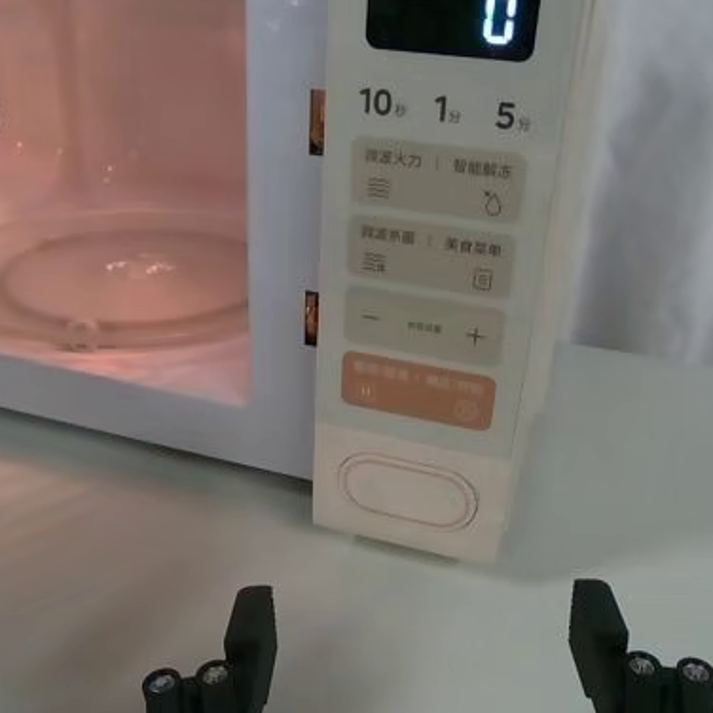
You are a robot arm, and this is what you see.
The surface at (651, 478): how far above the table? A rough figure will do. approx. 0 mm
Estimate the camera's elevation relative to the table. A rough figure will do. approx. 227 mm
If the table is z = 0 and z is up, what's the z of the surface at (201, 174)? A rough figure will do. approx. 72 mm
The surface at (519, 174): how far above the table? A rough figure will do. approx. 174 mm
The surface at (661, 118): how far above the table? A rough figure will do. approx. 151 mm
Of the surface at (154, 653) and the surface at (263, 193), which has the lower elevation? the surface at (154, 653)
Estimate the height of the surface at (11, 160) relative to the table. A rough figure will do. approx. 84 mm
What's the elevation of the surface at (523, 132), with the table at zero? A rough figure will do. approx. 187 mm
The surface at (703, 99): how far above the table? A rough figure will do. approx. 168 mm
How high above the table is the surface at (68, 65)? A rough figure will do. approx. 150 mm
